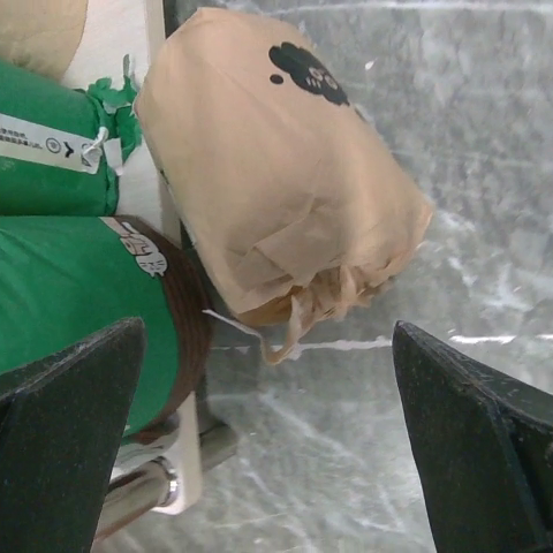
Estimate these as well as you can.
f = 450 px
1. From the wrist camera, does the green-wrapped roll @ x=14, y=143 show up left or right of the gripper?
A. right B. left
B.
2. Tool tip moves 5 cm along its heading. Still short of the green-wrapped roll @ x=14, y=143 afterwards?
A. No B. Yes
B.
